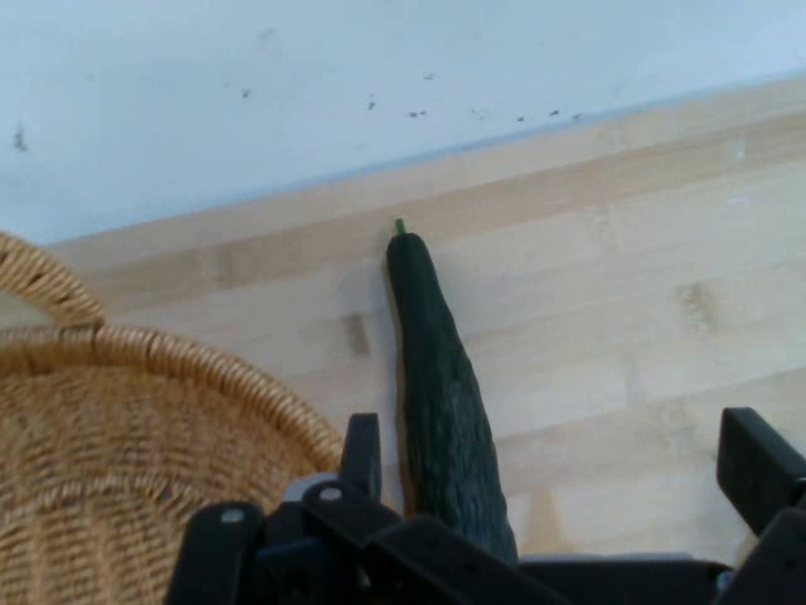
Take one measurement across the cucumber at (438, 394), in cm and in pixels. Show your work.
Actual span ≈ 3.1 cm
Edge pixels: (403, 402), (478, 386)
Span in pixels = √((478 − 403)² + (402 − 386)²) = 77 px
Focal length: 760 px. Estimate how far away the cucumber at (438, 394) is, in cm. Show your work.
Depth = focal length × actual span / span in pixels = 760 × 3.1 / 77 = 30.6 cm
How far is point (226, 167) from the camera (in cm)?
40.1
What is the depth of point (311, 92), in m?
0.414
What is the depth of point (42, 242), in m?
0.392
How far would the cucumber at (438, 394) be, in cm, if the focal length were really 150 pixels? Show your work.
Depth = focal length × actual span / span in pixels = 150 × 3.1 / 77 = 6.0 cm
